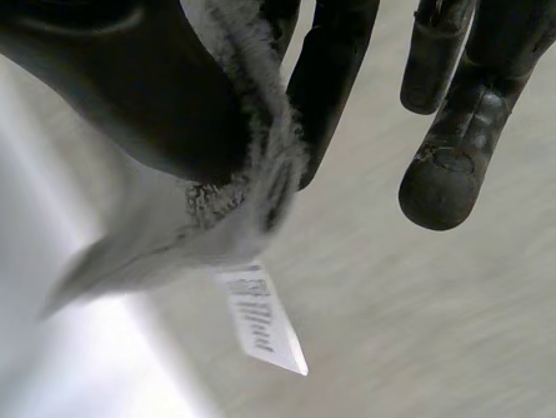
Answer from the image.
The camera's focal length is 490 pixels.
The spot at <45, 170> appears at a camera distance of 683mm.
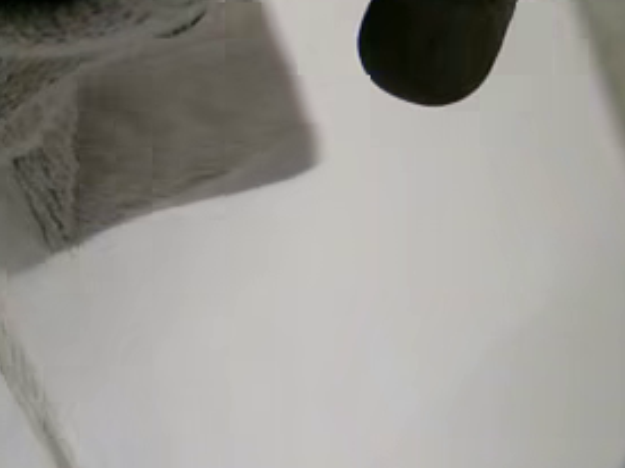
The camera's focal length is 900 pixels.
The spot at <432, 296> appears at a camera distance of 488mm.
